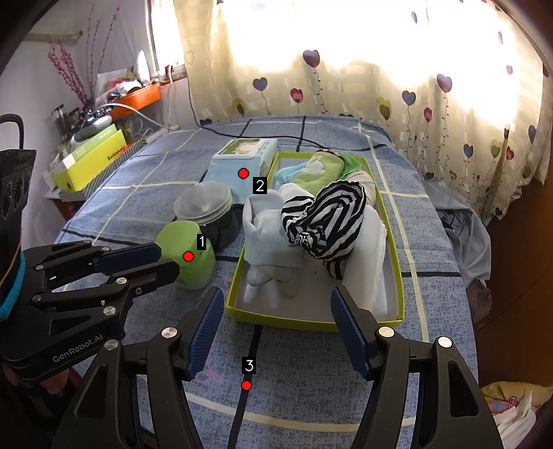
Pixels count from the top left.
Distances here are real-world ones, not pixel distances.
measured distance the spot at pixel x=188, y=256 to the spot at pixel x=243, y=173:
5.5 in
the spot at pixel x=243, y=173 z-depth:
10.7 in
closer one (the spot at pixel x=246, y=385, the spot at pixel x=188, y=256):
The spot at pixel x=246, y=385
